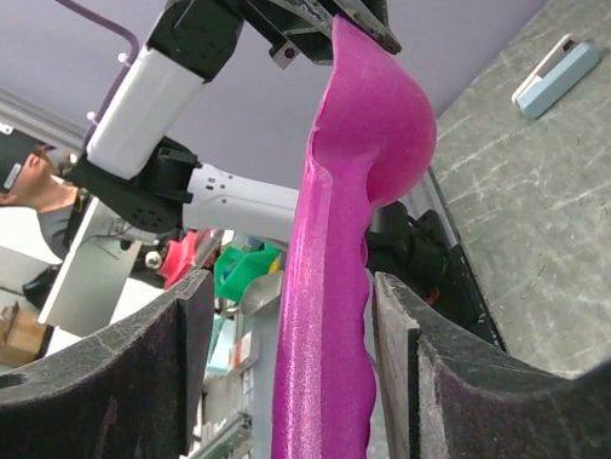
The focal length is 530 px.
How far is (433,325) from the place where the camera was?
98 millimetres

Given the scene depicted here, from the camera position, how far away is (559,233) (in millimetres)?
550

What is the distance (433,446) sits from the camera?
0.068 meters

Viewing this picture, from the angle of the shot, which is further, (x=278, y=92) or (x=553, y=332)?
(x=278, y=92)

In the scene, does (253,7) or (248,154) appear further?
(248,154)

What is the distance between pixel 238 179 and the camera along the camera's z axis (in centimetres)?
60.9

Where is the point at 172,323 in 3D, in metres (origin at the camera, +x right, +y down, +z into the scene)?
(-0.026, 0.018, 0.104)

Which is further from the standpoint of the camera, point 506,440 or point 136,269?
point 136,269

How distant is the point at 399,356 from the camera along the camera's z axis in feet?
0.303

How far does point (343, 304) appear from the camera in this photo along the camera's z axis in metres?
0.127

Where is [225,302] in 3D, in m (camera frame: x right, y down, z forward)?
(-0.175, 0.158, 1.160)

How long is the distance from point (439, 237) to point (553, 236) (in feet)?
0.548

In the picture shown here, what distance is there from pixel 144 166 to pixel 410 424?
20.70 inches

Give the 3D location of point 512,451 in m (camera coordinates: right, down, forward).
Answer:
(0.020, 0.021, 0.050)

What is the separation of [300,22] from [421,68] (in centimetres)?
58.1

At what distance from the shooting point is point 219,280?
1.140 metres

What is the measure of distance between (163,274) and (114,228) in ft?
1.993

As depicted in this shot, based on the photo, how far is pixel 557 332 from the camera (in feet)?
1.661

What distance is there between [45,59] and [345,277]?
77.5 cm

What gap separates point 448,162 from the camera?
2.502 ft

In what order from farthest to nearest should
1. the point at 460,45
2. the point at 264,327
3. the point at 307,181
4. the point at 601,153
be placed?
the point at 264,327 → the point at 460,45 → the point at 601,153 → the point at 307,181

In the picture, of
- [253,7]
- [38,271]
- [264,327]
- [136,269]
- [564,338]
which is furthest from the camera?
[38,271]

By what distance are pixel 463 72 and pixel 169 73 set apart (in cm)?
53.0
